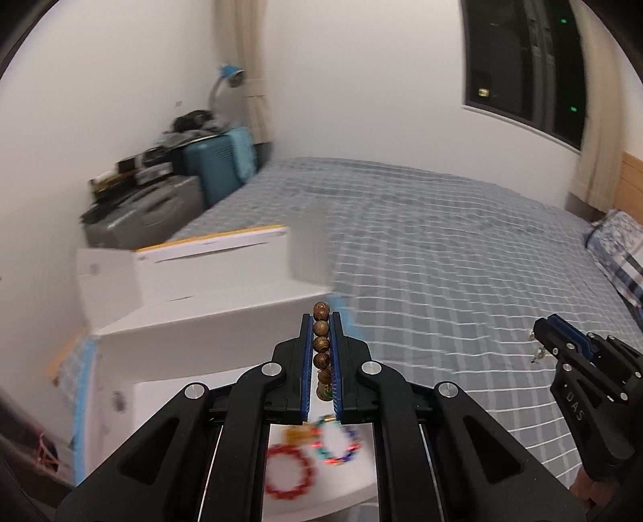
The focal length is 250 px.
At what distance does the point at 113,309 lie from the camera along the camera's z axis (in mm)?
285

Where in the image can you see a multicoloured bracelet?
(340, 442)

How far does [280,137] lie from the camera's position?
117.0 centimetres

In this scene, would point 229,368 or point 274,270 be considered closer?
point 229,368

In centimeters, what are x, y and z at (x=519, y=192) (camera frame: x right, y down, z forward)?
(104.8, -37.8, 94.6)

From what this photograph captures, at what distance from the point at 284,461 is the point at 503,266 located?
0.722 m

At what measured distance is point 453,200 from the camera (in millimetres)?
883

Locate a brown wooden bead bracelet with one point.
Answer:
(322, 345)

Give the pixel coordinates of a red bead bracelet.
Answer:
(287, 472)

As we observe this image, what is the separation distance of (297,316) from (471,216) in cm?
83.3

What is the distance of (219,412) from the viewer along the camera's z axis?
6.3 centimetres

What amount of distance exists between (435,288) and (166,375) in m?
0.537

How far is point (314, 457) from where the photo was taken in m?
0.233

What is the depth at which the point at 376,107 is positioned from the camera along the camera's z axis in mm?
965

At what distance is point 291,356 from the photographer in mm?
89

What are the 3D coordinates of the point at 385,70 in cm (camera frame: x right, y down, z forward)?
(30.0, -88.8, 84.8)

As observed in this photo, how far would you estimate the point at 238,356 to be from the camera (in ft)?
1.044

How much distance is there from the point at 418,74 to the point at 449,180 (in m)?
0.528

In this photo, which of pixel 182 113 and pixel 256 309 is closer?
pixel 256 309

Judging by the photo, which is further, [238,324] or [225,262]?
[225,262]
